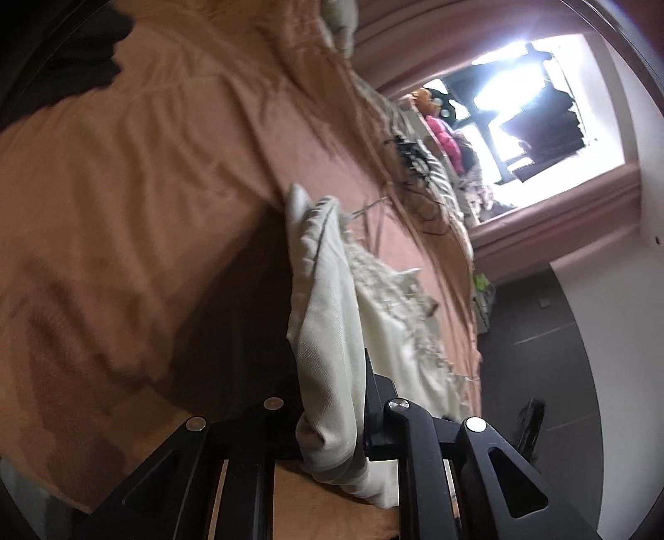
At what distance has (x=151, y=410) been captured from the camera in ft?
0.401

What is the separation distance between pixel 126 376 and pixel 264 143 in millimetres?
341

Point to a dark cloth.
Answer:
(74, 54)

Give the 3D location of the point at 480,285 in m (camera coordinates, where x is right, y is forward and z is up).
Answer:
(1.109, 1.688, 0.029)

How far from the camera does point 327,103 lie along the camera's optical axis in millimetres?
543

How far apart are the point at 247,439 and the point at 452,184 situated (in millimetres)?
1880

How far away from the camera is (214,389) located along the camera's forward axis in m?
0.169

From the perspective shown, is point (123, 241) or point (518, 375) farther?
point (518, 375)

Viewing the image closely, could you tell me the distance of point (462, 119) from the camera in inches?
71.90

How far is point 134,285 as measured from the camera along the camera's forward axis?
0.138 metres

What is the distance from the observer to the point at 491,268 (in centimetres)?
179.7

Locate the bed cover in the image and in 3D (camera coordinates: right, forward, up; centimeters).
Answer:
(145, 165), at (-16.7, 16.2, 11.0)

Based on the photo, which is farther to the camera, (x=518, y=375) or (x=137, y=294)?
(x=518, y=375)

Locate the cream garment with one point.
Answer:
(327, 290)

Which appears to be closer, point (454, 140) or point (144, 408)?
point (144, 408)

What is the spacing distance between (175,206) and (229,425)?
18.9 cm

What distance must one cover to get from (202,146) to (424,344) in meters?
0.463

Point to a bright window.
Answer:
[530, 108]

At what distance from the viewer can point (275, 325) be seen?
242 millimetres

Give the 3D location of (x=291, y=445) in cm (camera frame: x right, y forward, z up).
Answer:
(-1.2, 6.5, -4.7)

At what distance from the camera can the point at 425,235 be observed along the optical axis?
0.826 m
